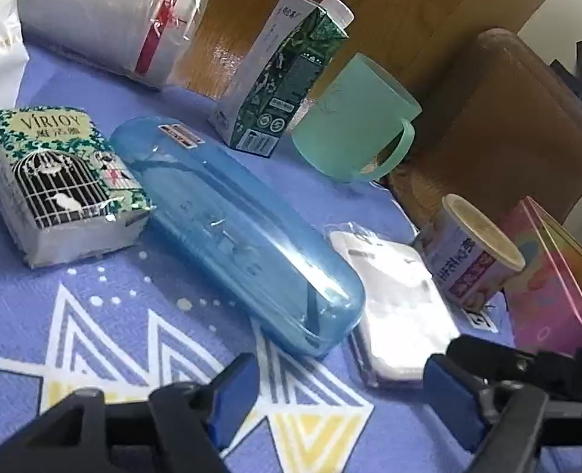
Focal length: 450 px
Question: Say which is more distant from the camera: point column 193, row 275 or point column 121, row 383.
Answer: Point column 193, row 275.

Question: If I'm looking through this camera, how far away is point column 76, row 94?
Answer: 24.9 centimeters.

Question: Please tell me whether point column 513, row 36 or point column 254, row 295 is farther from the camera.
Answer: Point column 513, row 36.

Question: How far back from the lens is point column 25, row 393?
Answer: 10.6 centimeters.

